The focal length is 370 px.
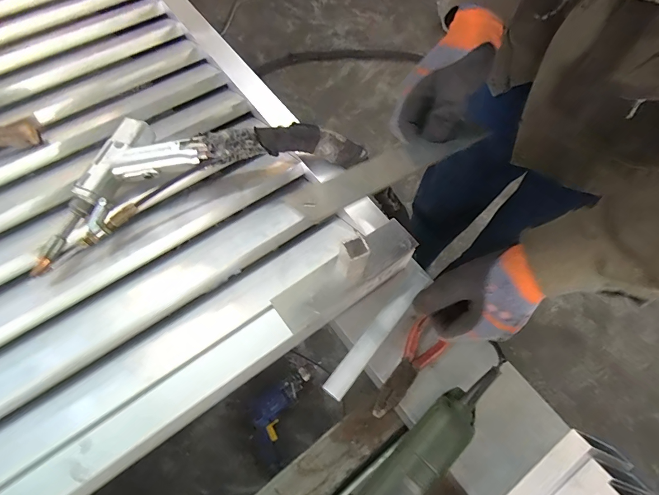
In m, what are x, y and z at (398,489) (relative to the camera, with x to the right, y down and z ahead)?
(0.074, 0.261, 0.398)

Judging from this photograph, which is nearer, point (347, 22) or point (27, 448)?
point (27, 448)

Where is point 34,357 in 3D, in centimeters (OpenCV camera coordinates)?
(-34.2, 12.8, 42.8)

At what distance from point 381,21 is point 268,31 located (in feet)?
1.823

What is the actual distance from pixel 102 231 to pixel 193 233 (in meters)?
0.109

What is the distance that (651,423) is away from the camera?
1088mm

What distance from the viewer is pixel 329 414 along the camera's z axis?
3.427 feet

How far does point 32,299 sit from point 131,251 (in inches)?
4.83

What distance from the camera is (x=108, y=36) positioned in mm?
678

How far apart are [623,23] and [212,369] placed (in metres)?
0.528

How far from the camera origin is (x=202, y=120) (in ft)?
1.939

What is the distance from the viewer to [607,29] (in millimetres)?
351

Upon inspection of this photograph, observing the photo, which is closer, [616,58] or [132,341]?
[616,58]

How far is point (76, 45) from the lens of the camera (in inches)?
25.81

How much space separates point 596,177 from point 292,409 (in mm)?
908

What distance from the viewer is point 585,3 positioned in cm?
36.0

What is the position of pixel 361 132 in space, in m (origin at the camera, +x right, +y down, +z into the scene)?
(0.134, -0.478, 1.543)

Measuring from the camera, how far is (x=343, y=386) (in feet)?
1.455

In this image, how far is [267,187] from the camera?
1.780ft

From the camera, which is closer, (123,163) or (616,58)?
(616,58)

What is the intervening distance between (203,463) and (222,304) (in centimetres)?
75.3

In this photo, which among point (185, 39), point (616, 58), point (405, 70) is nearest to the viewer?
point (616, 58)

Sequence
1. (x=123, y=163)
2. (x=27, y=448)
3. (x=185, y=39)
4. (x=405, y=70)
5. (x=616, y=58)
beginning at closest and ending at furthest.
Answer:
1. (x=616, y=58)
2. (x=27, y=448)
3. (x=123, y=163)
4. (x=185, y=39)
5. (x=405, y=70)
